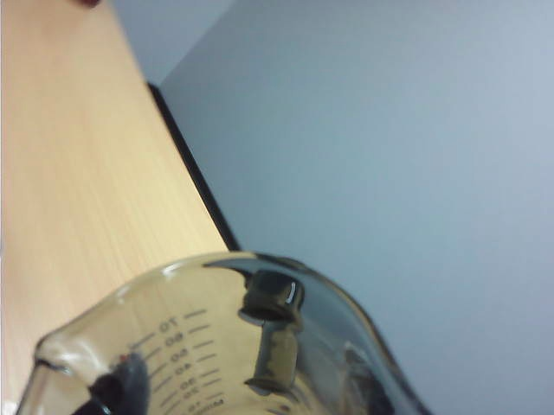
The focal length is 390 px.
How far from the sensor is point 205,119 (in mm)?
2099

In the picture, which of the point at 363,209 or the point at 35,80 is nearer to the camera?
the point at 35,80

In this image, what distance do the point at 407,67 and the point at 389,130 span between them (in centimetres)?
24.6

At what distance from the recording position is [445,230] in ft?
4.37

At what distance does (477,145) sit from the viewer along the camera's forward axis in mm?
1307

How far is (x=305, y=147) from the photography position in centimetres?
171.3

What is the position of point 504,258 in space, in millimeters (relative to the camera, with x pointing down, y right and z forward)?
(165, 695, 1238)

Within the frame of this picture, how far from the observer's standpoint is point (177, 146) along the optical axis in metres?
2.18

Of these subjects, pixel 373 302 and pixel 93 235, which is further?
pixel 373 302

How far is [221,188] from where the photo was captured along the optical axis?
197.7 cm

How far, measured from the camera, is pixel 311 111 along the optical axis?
1.72 metres

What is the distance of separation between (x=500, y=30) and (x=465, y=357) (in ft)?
3.51

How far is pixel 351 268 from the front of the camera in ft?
4.98

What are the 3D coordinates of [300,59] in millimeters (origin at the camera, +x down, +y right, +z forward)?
(-667, 85, 1787)

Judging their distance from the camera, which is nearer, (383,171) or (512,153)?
(512,153)

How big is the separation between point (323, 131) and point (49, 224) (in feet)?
4.48

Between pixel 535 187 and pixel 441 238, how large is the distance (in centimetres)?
31.6

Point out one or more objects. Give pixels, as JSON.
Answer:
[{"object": "measuring cup", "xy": [217, 345]}]
